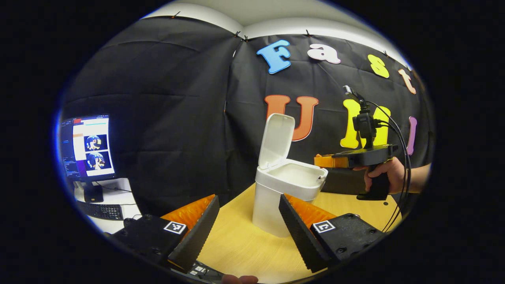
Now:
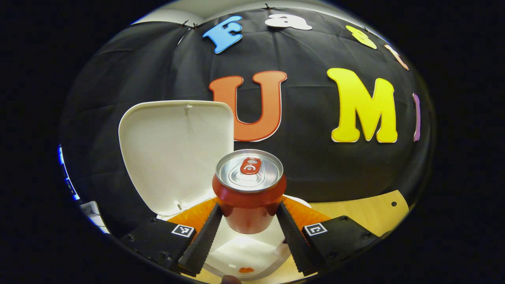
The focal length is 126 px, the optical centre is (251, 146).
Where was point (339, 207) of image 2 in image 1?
[341, 198]
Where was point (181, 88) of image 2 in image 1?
[242, 96]
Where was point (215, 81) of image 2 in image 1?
[270, 96]
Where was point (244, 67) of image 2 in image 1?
[289, 89]
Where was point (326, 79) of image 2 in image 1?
[341, 107]
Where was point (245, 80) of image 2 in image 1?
[291, 100]
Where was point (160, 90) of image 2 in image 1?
[222, 93]
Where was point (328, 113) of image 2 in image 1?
[339, 128]
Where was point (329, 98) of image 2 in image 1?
[341, 119]
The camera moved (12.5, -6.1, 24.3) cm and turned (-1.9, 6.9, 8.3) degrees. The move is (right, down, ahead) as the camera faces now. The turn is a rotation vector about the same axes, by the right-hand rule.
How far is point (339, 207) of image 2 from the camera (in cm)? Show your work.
In image 1: (341, 198)
Lens distortion: too large to triangulate
Estimated depth: about 39.7 cm
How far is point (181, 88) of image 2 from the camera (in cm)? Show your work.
In image 1: (242, 96)
Lens distortion: too large to triangulate
Estimated depth: about 45.9 cm
